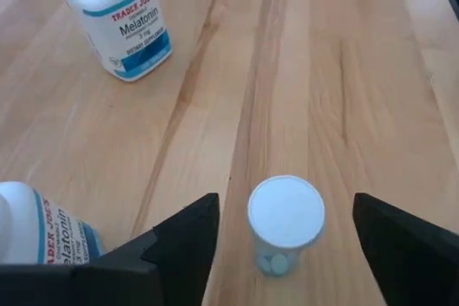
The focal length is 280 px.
1. Reading this image like a line of English text, which would you reach first, the white bottle @ x=31, y=234 or the white cap @ x=285, y=203? Format: JSON
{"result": "the white bottle"}
2. In the camera image, which way should you move to go from the white cap @ x=285, y=203 toward the white bottle @ x=31, y=234, left or right? Format: JSON
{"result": "left"}
